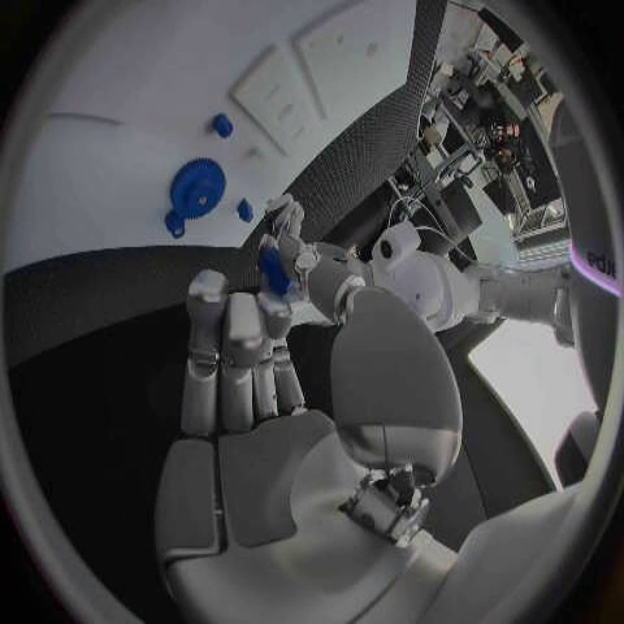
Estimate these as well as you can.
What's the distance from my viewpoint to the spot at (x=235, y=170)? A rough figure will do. approx. 17 cm
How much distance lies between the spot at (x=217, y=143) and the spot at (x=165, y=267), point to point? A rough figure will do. approx. 17 cm
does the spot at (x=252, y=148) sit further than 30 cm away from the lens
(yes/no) no
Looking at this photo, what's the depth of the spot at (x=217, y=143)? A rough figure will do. approx. 13 cm
